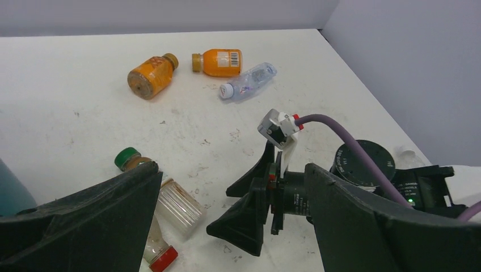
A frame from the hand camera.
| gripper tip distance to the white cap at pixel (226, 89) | 41.6 cm |
